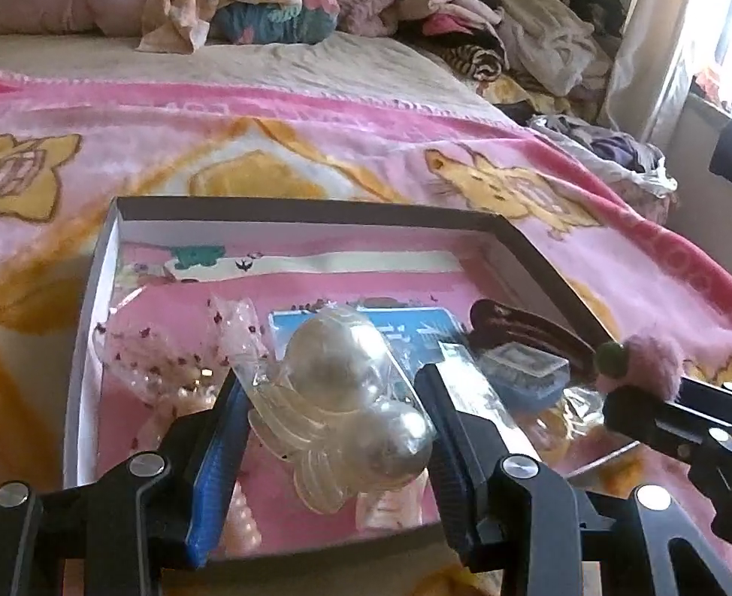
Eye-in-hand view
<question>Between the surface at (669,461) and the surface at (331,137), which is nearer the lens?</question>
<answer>The surface at (669,461).</answer>
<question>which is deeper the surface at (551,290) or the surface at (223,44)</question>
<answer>The surface at (223,44).</answer>
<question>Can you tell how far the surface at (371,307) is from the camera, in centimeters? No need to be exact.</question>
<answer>Roughly 29 centimetres.</answer>
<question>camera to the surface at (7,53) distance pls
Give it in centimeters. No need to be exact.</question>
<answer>Roughly 67 centimetres.</answer>
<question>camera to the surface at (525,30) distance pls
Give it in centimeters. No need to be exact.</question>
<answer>Roughly 144 centimetres.</answer>
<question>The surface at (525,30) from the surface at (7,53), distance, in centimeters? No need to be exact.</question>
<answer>Roughly 164 centimetres.</answer>
